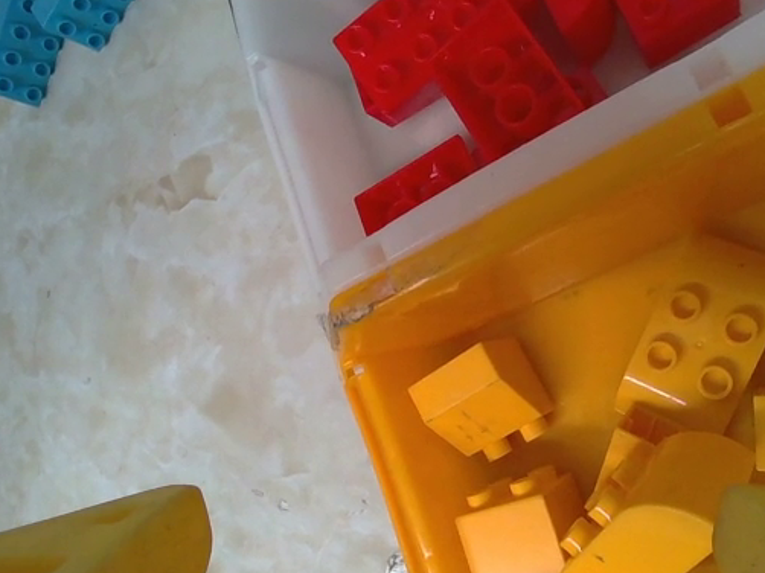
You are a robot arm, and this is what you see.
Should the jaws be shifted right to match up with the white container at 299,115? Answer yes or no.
No
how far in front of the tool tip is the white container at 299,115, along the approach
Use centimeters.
Roughly 16.5 cm.
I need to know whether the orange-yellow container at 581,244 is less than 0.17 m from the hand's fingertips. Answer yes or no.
Yes
